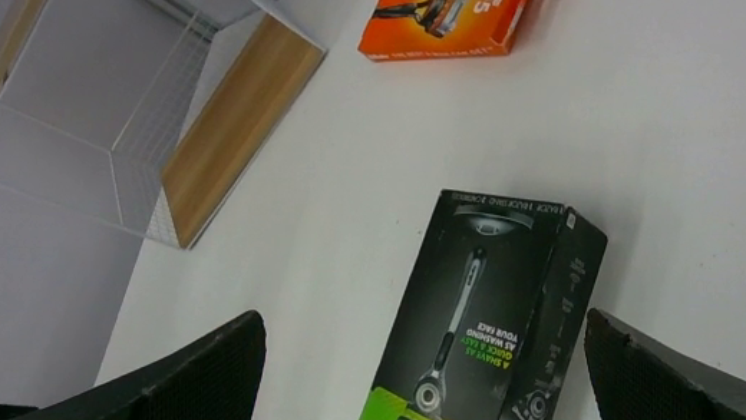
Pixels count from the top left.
Q1. Q: how far are the fingertips from the orange pack?
A1. Around 40.1 centimetres to the orange pack.

